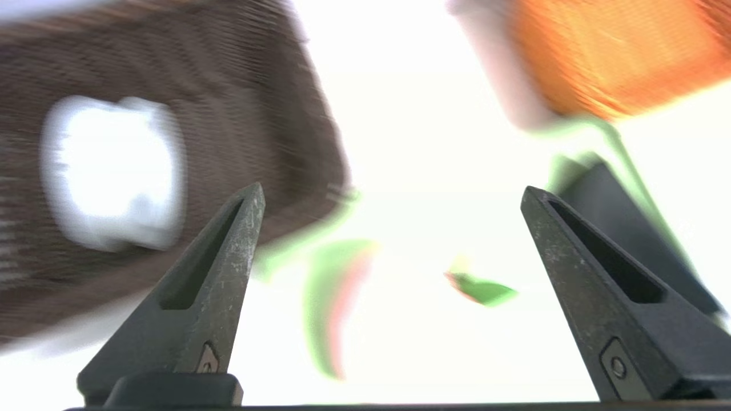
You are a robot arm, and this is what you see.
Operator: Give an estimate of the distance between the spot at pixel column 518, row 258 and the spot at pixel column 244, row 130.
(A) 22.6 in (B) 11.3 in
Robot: B
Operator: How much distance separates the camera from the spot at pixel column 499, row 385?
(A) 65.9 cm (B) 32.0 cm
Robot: B
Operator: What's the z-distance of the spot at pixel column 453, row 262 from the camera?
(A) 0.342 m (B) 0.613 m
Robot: A
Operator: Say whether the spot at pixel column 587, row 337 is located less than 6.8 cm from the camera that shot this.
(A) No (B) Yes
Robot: A
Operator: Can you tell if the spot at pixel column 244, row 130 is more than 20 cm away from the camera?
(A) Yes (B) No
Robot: A
